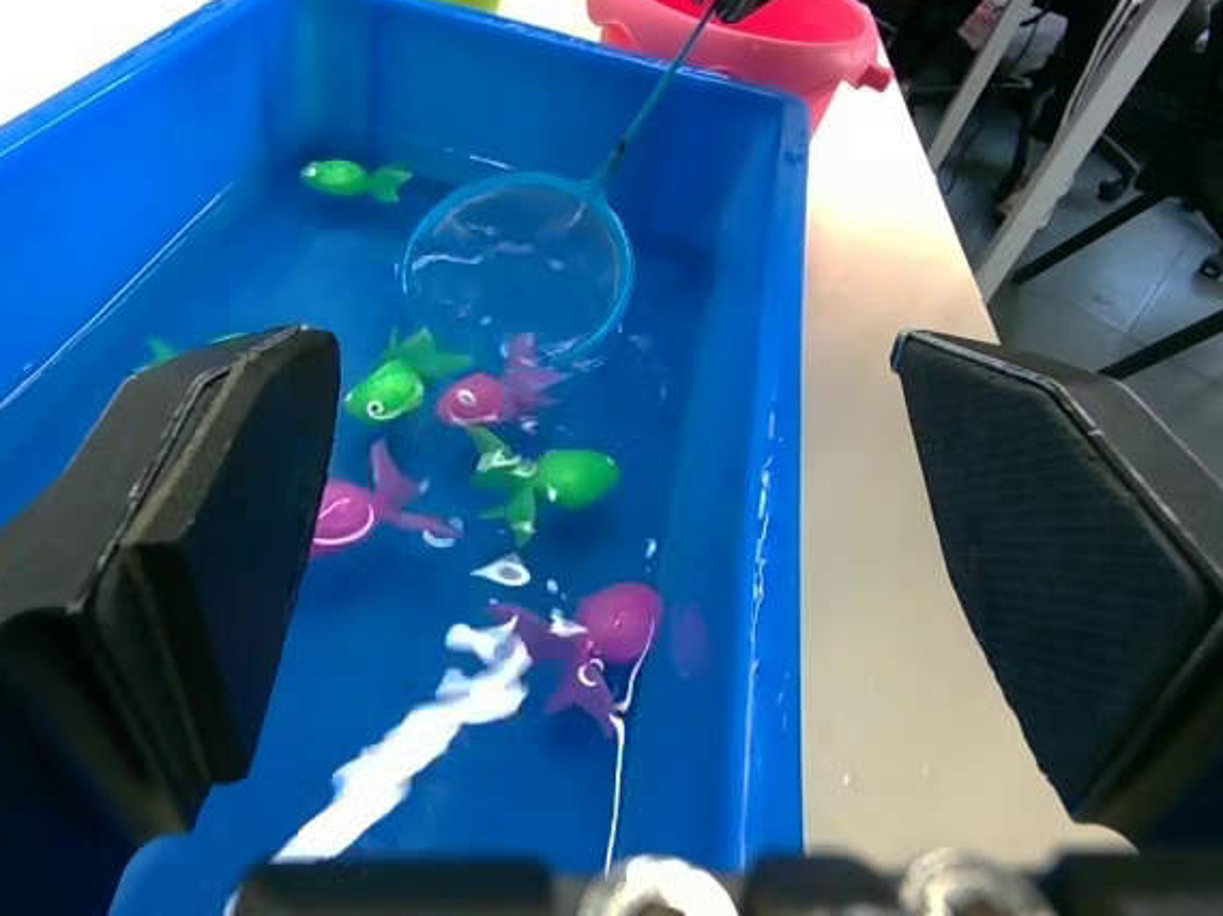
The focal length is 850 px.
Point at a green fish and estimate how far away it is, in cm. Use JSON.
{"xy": [393, 389], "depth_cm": 22.4}
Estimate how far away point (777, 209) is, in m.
0.223
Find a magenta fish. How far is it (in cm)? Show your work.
Position in the image: (619, 616)
Edges: (494, 604), (632, 663)
Size in the image = sqrt((632 - 494)^2 + (663 - 604)^2) = 150 px
Physical size: about 3.4 cm
Depth = focal length * physical size / size in the image = 850 * 3.4 / 150 = 19.3 cm
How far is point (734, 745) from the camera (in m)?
0.115
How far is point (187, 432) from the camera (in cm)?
6.5
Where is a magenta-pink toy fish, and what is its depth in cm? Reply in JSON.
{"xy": [350, 509], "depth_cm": 20.4}
